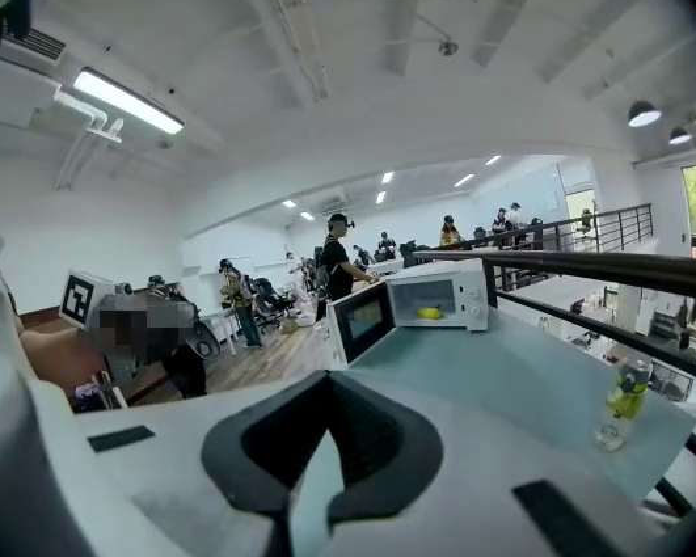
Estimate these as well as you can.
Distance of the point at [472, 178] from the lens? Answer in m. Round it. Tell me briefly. The point at [472, 178] sits about 4.8m away.
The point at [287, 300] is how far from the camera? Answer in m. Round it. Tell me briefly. I'd say 4.6m.
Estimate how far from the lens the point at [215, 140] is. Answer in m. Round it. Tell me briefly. About 2.0m from the camera.
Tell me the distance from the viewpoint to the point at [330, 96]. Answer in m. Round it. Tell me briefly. The point at [330, 96] sits about 2.1m away.
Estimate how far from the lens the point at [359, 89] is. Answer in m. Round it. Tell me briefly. Estimated at 2.1m.
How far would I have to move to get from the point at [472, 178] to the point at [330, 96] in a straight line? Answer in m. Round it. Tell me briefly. Approximately 4.7m.
